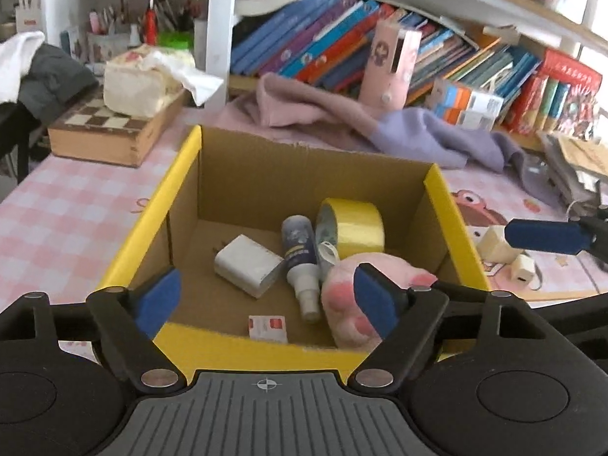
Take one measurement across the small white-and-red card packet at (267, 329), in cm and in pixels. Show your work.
True size: about 3.1 cm
Opposite edges: (248, 329), (286, 329)
Size in the image = 286 - 248 = 38 px
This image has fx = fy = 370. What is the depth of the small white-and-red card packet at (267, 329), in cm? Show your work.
Depth = focal length * true size / size in the image = 370 * 3.1 / 38 = 30.2 cm
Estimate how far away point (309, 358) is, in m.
0.165
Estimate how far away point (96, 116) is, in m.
0.477
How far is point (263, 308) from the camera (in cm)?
31.4
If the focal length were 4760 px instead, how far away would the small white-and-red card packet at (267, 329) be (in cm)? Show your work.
Depth = focal length * true size / size in the image = 4760 * 3.1 / 38 = 388.3 cm
